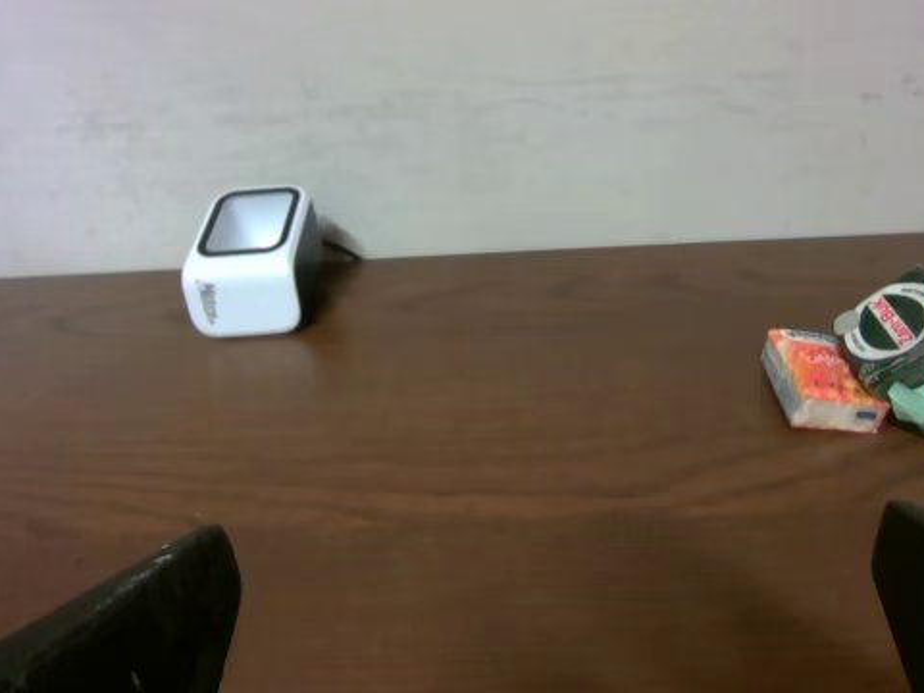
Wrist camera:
- distance, fingertips to the dark green round-labelled packet seen at (911, 333): 12.8 inches
- lateral move to align with the small orange packet seen at (821, 378): 6.4 inches to the right
- the small orange packet seen at (821, 378) forward distance from tips along the gripper's axis: 9.9 inches
